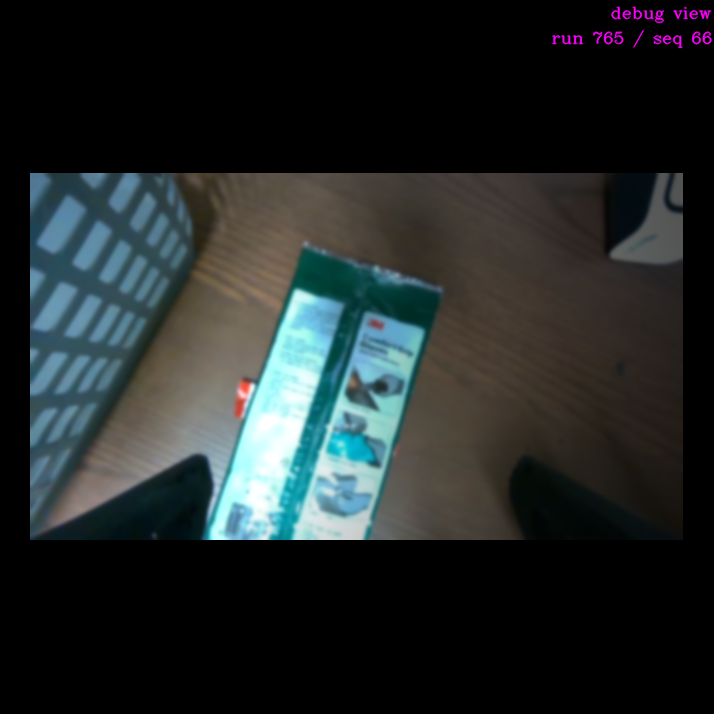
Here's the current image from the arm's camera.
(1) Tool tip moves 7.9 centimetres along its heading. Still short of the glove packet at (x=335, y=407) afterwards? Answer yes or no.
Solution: Yes
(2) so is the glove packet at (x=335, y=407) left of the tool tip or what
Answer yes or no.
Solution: Yes
